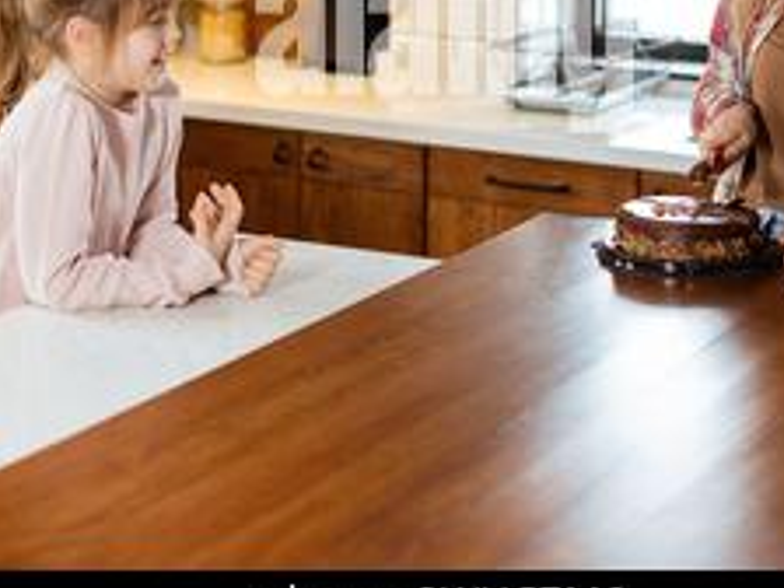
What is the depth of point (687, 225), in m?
2.87
